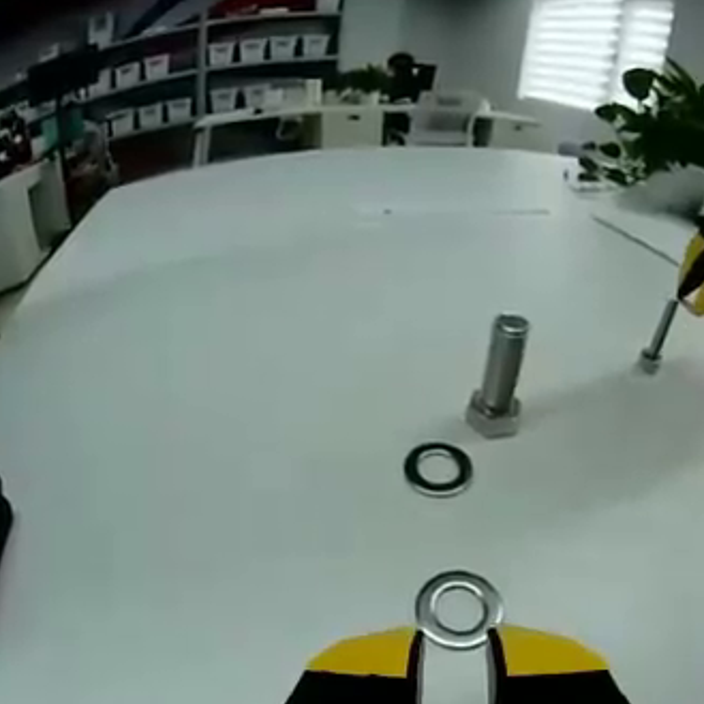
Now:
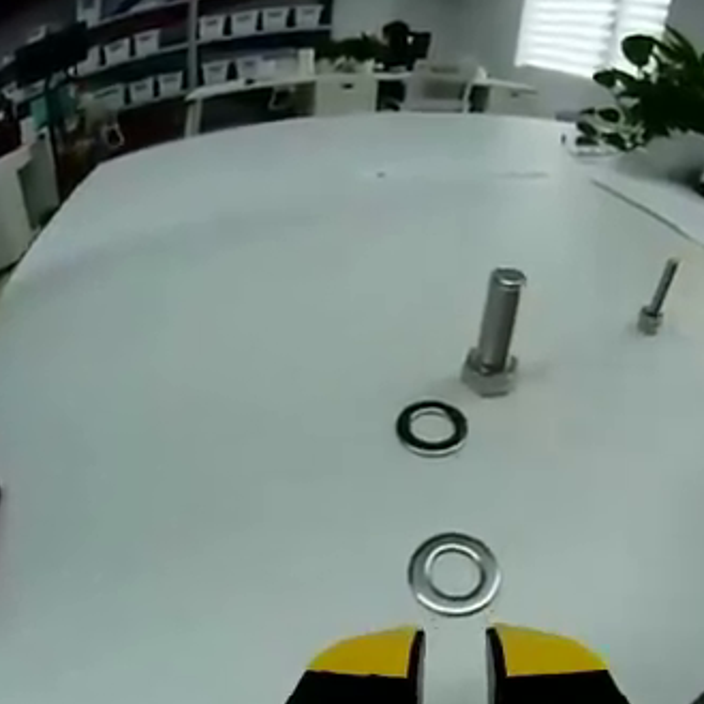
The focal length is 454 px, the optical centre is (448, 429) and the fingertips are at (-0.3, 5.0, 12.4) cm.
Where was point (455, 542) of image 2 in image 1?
[460, 579]
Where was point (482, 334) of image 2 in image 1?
[486, 378]
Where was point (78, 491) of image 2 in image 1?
[88, 516]
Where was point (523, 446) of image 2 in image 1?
[527, 485]
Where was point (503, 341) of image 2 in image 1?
[507, 385]
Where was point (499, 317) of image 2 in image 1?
[503, 363]
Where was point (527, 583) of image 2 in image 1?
[530, 610]
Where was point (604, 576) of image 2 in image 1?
[605, 609]
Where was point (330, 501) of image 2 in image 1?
[338, 539]
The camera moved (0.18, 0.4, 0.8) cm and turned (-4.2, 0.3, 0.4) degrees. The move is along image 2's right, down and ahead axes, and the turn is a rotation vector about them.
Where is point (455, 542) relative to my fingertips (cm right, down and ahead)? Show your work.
Same point in image 1: (460, 579)
Lens distortion: small
Without the rotation = (460, 579) rotated by (4.2, -0.3, -0.4) degrees = (458, 543)
Disparity in x = 458 − 455 = 3 px, too small to triangulate
Depth ≈ 18.9 cm
Right of the camera = (x − centre x) × depth / focal length = (455 − 448) × 18.9 / 454 = 0.3 cm
Down from the camera = (y − centre y) × depth / focal length = (542 − 429) × 18.9 / 454 = 4.7 cm
From the fingertips = (right, down, depth) − fingertips = (0.3, 4.7, 18.9) − (-0.3, 5.0, 12.4) = (0.6, -0.3, 6.5) cm
Is that point where the fingertips would close? no
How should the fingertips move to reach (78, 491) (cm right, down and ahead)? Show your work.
Same point in image 1: (88, 516)
Lens distortion: too large to triangulate
Depth ≈ 17.7 cm
Right of the camera ≈ -19.3 cm
Down from the camera ≈ 3.2 cm
From the fingertips = (right, down, depth) − fingertips = (-19.3, 3.2, 17.7) − (-0.3, 5.0, 12.4) = (-19.0, -1.8, 5.3) cm
Is that point where the fingertips would close? no
